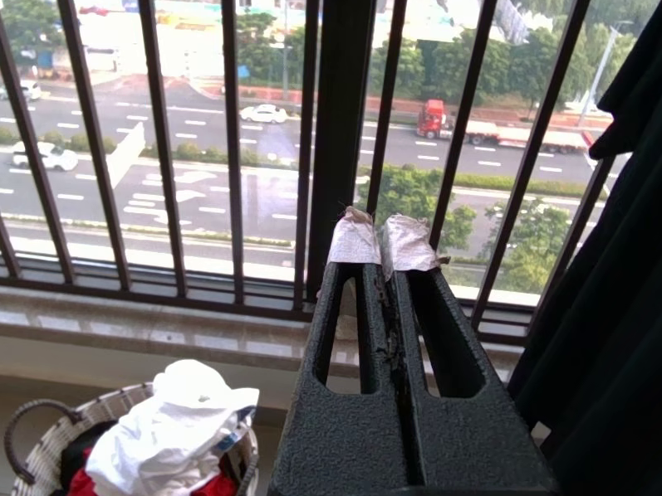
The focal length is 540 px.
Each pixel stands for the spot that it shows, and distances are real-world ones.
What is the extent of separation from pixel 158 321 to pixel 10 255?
0.347 metres

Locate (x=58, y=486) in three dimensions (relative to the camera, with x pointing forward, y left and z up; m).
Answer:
(0.929, 0.469, -0.411)

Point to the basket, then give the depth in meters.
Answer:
(39, 464), 0.901 meters

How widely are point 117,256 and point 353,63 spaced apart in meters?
0.638

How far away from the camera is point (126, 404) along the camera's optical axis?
3.330 ft

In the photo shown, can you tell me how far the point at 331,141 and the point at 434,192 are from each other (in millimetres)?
207

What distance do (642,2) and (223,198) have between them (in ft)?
2.481

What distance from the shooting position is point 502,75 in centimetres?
82.3

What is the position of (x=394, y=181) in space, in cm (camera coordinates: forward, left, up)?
(98.5, -11.4, 12.1)

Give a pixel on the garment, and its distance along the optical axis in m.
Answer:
[164, 440], 0.801 m

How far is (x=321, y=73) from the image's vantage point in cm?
87.2

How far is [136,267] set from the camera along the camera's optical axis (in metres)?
1.231

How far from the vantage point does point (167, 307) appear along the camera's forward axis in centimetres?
126.8

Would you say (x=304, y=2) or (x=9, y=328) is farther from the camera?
(x=9, y=328)

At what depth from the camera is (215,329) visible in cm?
123.0

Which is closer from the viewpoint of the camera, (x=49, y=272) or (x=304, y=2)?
(x=304, y=2)

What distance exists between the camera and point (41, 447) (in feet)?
3.002

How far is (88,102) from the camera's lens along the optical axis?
0.943 m
